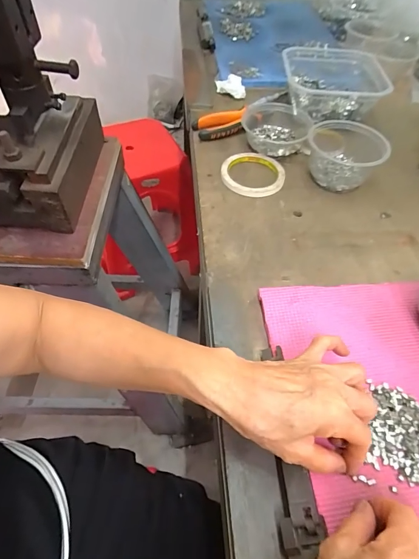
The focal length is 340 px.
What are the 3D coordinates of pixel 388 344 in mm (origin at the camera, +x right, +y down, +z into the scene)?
(189, 69, 360)

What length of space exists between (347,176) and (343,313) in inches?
9.66

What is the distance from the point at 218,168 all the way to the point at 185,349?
1.110 feet

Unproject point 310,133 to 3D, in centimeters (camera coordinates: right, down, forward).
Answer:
(15.3, -22.1, 51.5)

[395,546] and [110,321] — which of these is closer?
[395,546]

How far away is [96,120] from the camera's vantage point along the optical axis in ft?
1.90

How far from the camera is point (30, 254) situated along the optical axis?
1.534 ft

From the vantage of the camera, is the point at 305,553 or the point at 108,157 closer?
the point at 305,553

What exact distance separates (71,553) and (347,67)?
85.7 cm

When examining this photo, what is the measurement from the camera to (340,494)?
10.97 inches

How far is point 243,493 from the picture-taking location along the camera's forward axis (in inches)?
11.29

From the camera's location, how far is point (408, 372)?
343 mm

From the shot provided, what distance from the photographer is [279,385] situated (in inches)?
10.03

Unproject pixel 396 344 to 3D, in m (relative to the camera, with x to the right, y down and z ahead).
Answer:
(0.199, 0.069, 0.361)

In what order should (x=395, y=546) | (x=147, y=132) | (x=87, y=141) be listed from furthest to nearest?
(x=147, y=132) > (x=87, y=141) > (x=395, y=546)

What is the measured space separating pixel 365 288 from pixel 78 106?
512mm

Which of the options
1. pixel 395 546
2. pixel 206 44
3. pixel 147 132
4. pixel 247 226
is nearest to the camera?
pixel 395 546

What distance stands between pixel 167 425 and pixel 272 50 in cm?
96.1

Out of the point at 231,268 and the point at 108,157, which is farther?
the point at 108,157

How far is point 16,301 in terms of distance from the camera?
0.987 feet

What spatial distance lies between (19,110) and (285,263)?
38.7 centimetres

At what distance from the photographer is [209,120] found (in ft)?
1.96

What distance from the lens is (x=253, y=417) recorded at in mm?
246
